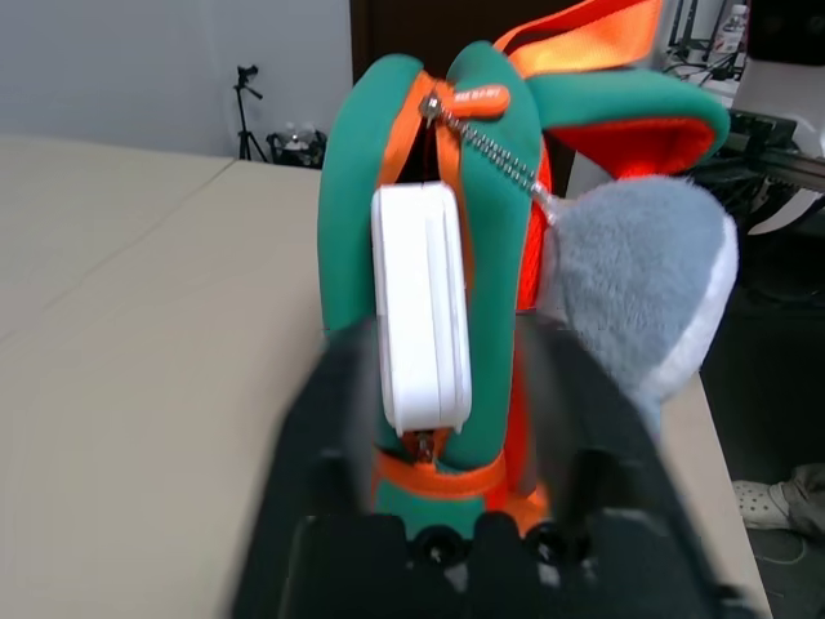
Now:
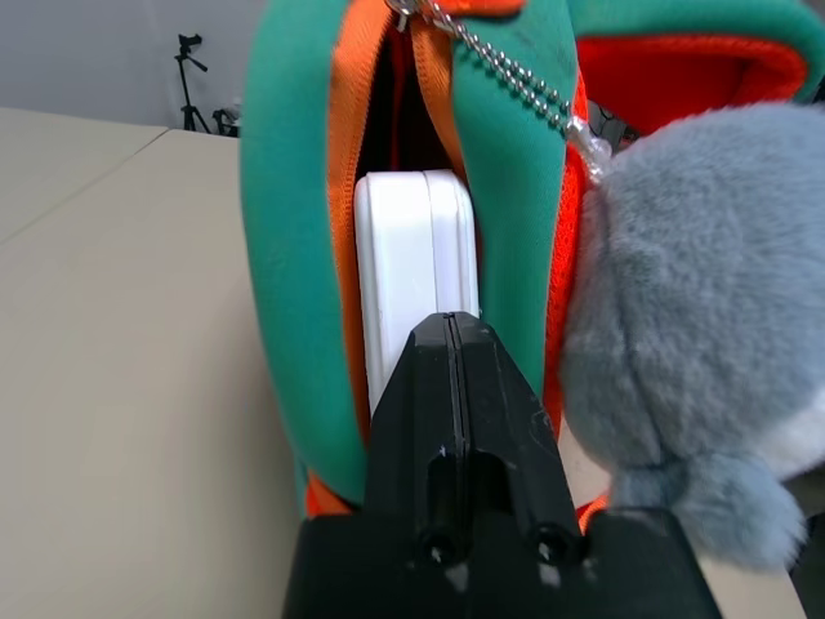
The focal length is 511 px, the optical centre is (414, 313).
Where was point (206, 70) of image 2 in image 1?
[262, 98]
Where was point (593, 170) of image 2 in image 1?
[549, 216]
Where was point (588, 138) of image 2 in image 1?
[545, 196]
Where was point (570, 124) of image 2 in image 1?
[533, 187]
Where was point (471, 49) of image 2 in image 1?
[472, 139]
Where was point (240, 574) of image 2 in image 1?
hidden
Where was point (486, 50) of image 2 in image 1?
[481, 141]
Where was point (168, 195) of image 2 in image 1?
[236, 219]
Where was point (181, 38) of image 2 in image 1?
[239, 69]
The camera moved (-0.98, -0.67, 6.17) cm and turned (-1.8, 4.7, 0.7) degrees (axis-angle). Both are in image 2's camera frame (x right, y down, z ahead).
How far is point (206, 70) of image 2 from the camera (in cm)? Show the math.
Same point in image 1: (262, 98)
Lens distortion: small
Without the rotation = (262, 98) rotated by (1.8, -4.7, -0.7) degrees = (210, 74)
Parallax in x = 210 - 206 = 4 px, too small to triangulate
Depth by eye ≈ 213.2 cm
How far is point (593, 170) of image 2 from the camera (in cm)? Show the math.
Same point in image 1: (549, 216)
Lens distortion: small
Without the rotation = (549, 216) rotated by (1.8, -4.7, -0.7) degrees = (504, 200)
Parallax in x = 504 - 593 = -89 px
Pixels from centre = 504 - 414 = 90 px
Depth = (focal length · move right - pixels from centre · move ahead) / parallax = (511 · (-0.98) - 90 · 6.17) / (-89) = (-500.78 - 555.3) / (-89) = -1056.08 / (-89) = 11.9 cm
